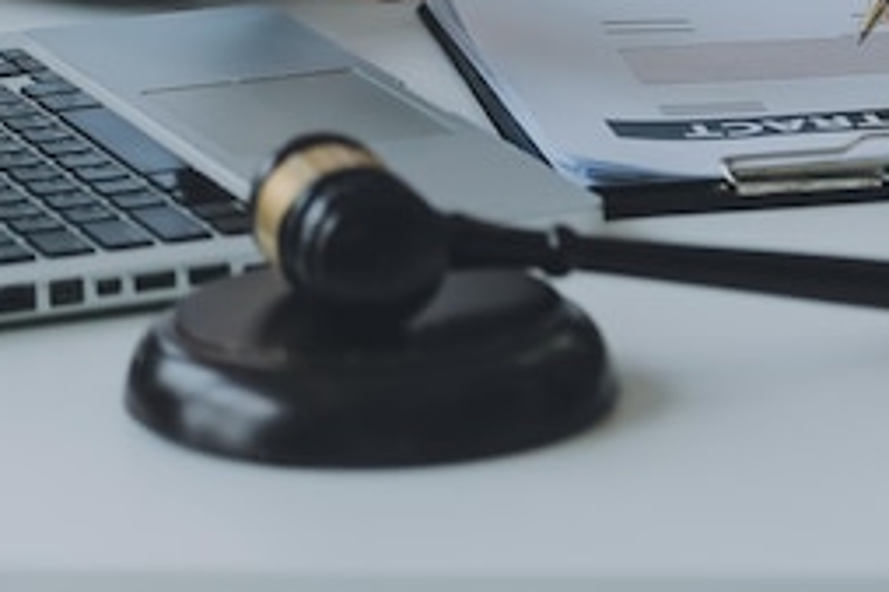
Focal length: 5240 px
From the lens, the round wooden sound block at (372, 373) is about 1.22 m away.
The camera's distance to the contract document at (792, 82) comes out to 1.52 m.
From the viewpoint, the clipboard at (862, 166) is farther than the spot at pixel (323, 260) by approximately 0.21 m.
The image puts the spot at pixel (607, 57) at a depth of 1.55 m.
